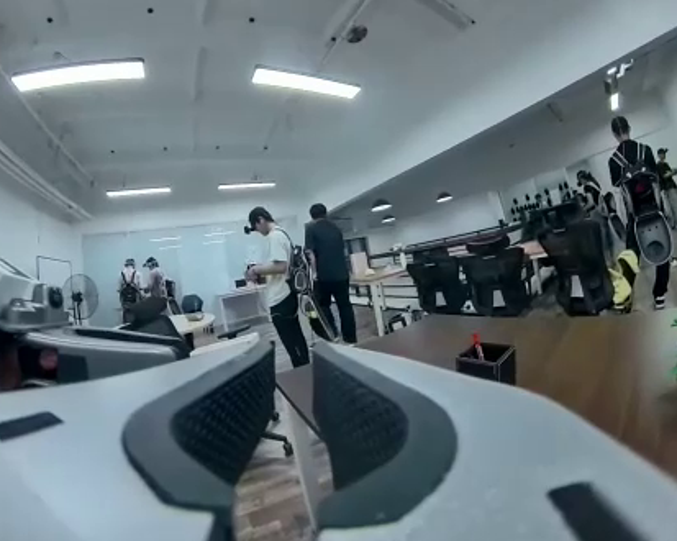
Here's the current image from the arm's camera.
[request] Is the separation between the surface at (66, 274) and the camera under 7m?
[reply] yes
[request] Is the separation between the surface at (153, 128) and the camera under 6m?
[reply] yes
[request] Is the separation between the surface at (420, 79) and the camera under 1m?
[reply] no
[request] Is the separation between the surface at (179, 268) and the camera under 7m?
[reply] yes
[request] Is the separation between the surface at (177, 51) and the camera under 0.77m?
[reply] no
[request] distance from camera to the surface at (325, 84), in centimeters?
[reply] ~205cm
